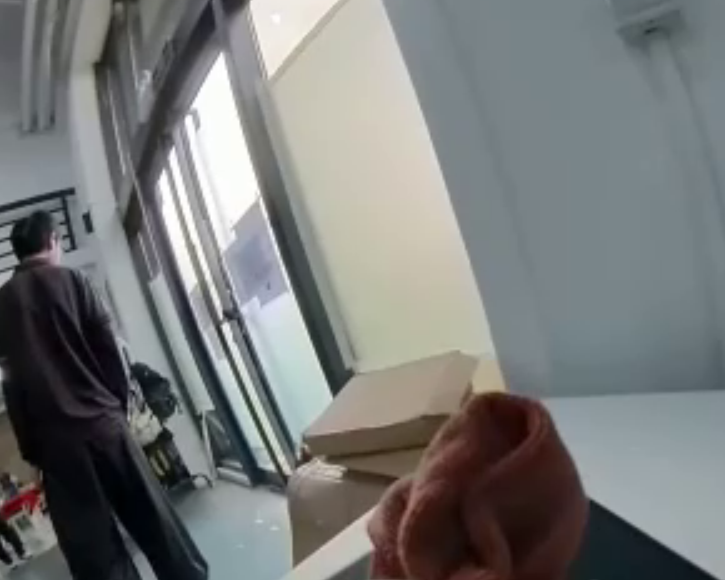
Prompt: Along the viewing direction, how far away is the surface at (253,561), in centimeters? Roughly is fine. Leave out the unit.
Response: 164

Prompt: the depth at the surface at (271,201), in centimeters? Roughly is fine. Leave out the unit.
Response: 154

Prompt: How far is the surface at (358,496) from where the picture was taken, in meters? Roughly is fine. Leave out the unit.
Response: 0.52

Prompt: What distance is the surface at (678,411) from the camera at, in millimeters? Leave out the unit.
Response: 302

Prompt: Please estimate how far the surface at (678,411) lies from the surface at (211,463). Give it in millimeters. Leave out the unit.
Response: 3740

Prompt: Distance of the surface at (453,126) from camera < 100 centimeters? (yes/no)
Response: yes

